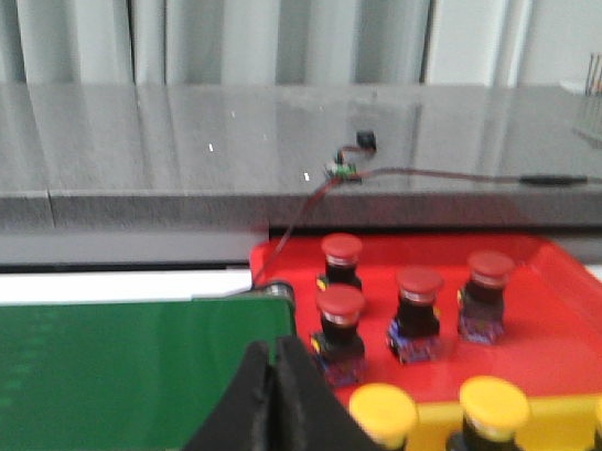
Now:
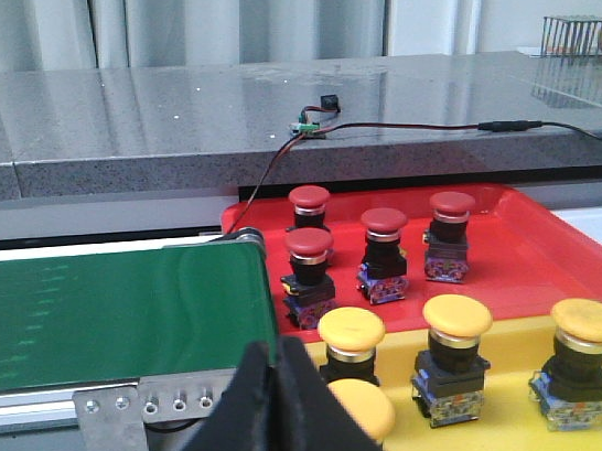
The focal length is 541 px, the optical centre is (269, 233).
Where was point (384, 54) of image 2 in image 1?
[422, 78]
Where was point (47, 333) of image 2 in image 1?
[74, 391]
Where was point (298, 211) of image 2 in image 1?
[330, 261]
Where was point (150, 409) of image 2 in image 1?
out of view
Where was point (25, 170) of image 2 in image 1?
[60, 201]
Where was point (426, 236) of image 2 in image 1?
[461, 295]
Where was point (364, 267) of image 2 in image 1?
[395, 325]
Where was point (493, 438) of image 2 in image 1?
out of view
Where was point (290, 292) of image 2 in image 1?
[318, 350]
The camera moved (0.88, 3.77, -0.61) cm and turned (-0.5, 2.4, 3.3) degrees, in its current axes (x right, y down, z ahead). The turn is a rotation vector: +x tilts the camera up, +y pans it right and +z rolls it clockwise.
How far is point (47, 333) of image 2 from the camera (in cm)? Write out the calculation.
Match in image 1: (74, 391)
Lens distortion: small
With the camera's turn undone = (74, 391) rotated by (0.5, -2.4, -3.3) degrees = (58, 400)
Parallax in y = 400 − 333 = 67 px
Pixels from centre = 400 − 233 = 167 px
Depth = (focal length × move down − pixels from centre × move ahead) ÷ parallax = (541 × 3.77 − 167 × (-0.61)) ÷ 67 = (2039.57 − (-101.87)) ÷ 67 = 2141.44 ÷ 67 = 32.0 cm
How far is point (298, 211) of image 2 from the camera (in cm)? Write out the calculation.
Match in image 1: (330, 261)
Lens distortion: small
With the camera's turn undone = (330, 261) rotated by (0.5, -2.4, -3.3) degrees = (309, 253)
Parallax in y = 253 − 211 = 42 px
Pixels from centre = 253 − 233 = 20 px
Depth = (focal length × move down − pixels from centre × move ahead) ÷ parallax = (541 × 3.77 − 20 × (-0.61)) ÷ 42 = (2039.57 − (-12.2)) ÷ 42 = 2051.77 ÷ 42 = 48.9 cm
